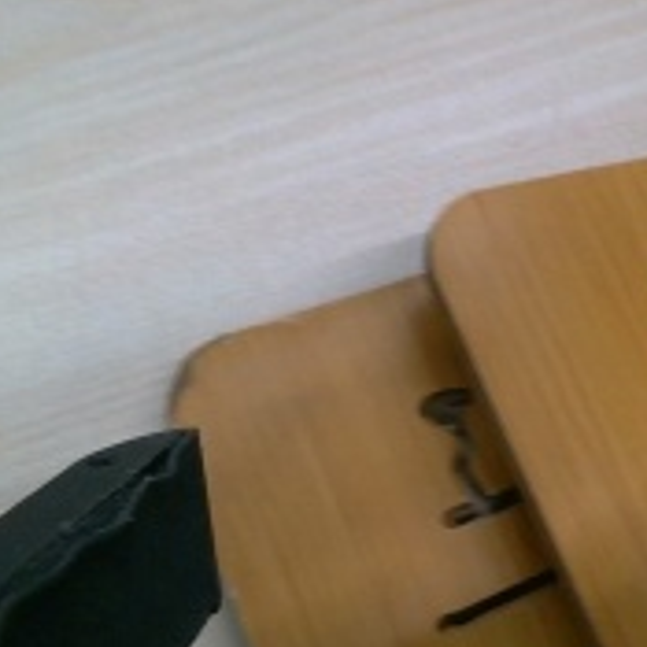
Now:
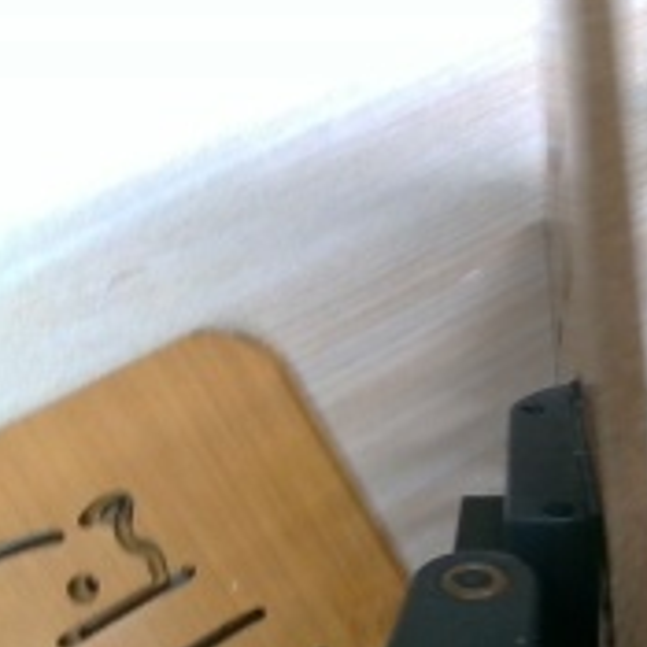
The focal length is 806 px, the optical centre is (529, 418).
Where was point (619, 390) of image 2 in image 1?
moved
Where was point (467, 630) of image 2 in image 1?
on the gripper
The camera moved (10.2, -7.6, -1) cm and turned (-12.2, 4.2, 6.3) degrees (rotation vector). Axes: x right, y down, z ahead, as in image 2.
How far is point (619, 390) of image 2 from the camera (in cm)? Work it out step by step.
Match in image 1: it moved, so can't triangulate
Estimated depth ≈ 7.5 cm
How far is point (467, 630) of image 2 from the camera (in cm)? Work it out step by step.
Match in image 1: it moves with the camera, so can't triangulate
Estimated depth ≈ 6.8 cm
